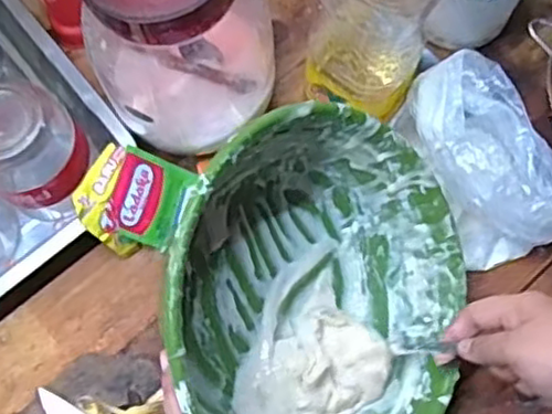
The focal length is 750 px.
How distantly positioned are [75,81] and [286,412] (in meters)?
0.30

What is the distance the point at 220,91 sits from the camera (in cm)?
58.0

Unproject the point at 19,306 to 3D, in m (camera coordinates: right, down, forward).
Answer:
(-0.193, 0.074, 0.564)

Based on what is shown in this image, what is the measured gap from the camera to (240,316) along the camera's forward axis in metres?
0.51

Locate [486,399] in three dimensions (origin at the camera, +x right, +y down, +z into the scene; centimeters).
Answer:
(15.2, 13.9, 55.1)

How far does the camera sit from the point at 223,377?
50.1 centimetres

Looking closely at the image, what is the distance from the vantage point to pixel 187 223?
1.318ft

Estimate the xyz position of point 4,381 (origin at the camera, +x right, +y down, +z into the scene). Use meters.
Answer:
(-0.203, 0.130, 0.562)

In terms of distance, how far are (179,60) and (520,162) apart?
27.4 centimetres

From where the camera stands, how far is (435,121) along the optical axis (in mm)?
535

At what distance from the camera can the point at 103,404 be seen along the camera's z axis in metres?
0.54

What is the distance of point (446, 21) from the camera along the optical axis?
61.3cm

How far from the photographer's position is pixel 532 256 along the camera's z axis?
581 millimetres

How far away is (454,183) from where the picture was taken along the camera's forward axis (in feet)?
1.80
